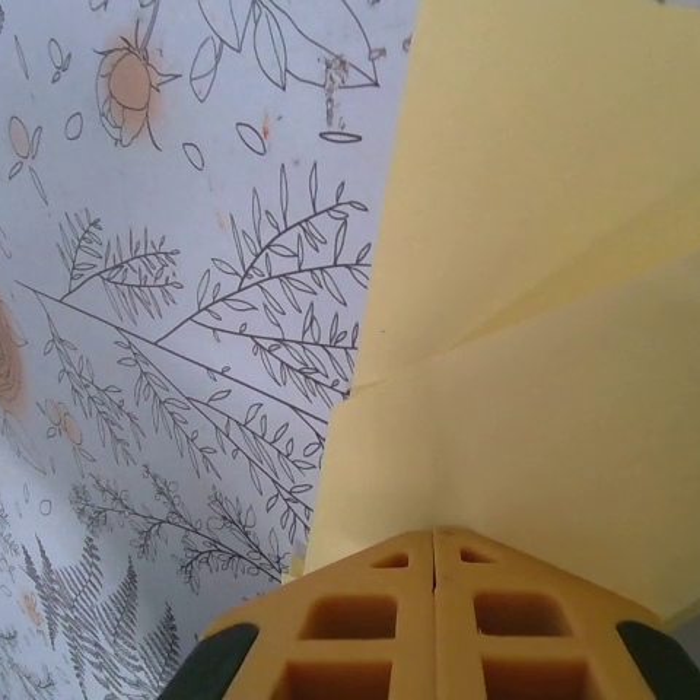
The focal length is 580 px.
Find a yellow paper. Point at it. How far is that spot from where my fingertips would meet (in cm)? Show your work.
Where the fingertips would meet: at (436, 558), depth ≈ 9.4 cm
Yellow paper: at (659, 430), depth ≈ 6.6 cm
Ahead = object depth − fingertip depth = 6.6 − 9.4 = -2.8 cm
Right of the fingertips ≈ 2.5 cm
Down from the fingertips ≈ -2.5 cm
Total distance = √(ahead² + right² + down²) = √((-2.8)² + 2.5² + (-2.5)²) = 4.5 cm
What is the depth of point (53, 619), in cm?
21.9
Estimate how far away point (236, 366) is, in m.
0.111
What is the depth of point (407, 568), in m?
0.077
